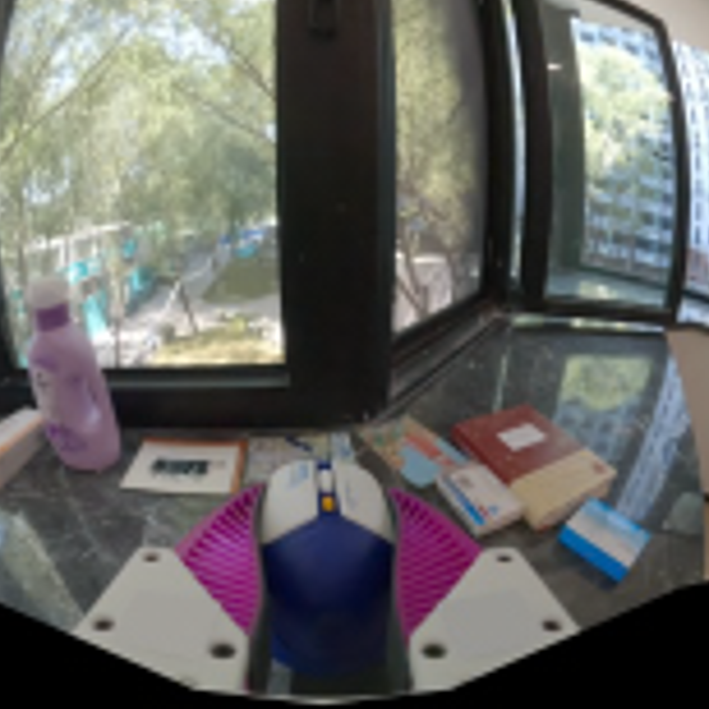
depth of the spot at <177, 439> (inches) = 21.8
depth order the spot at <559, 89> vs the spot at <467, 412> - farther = spot at <559, 89>
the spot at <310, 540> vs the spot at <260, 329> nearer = spot at <310, 540>
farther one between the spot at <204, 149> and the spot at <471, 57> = spot at <471, 57>
